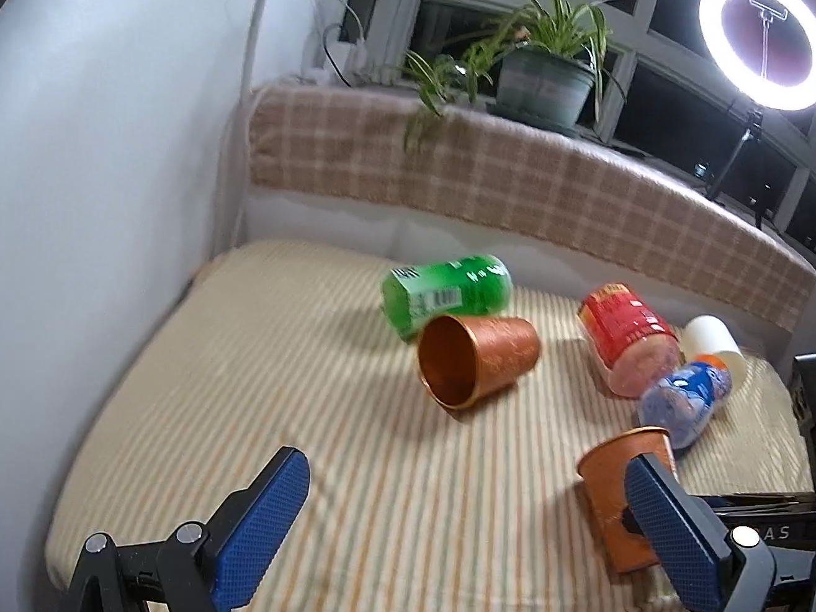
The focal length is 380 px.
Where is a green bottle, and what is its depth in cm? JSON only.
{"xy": [447, 295], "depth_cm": 34.2}
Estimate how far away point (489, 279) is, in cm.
36.5
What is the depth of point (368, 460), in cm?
24.2
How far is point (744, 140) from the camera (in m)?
0.429
